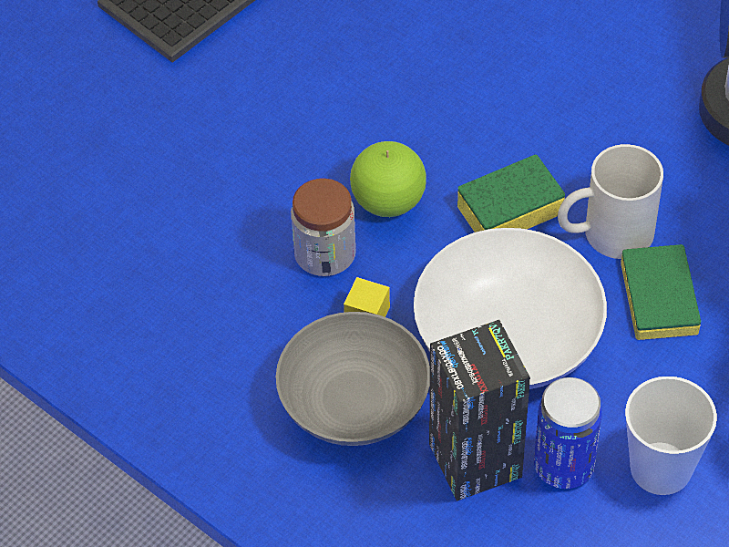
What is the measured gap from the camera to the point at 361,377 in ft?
7.05

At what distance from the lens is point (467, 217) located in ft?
7.42

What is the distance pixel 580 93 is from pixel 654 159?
8.53 inches

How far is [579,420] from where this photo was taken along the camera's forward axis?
197.6cm

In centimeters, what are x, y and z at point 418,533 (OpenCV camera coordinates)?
(5.4, 25.7, 204.6)

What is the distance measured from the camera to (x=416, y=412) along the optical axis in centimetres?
207.5

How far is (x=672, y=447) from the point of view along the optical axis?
209.2cm

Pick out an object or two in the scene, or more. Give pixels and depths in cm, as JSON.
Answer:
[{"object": "cube", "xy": [368, 298], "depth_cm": 216.7}, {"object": "jar", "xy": [568, 433], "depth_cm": 198.7}]

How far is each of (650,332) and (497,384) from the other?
0.976 feet

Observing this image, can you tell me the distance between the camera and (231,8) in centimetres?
244.3

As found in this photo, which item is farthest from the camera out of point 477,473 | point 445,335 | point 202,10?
point 202,10

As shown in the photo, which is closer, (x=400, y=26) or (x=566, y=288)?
(x=566, y=288)

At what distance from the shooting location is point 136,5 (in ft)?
8.02

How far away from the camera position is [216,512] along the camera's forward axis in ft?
6.77

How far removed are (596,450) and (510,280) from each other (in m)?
0.25

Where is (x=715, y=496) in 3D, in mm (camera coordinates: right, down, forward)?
(350, 222, 2063)

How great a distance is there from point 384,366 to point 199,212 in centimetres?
29.2

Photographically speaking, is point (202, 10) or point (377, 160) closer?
point (377, 160)
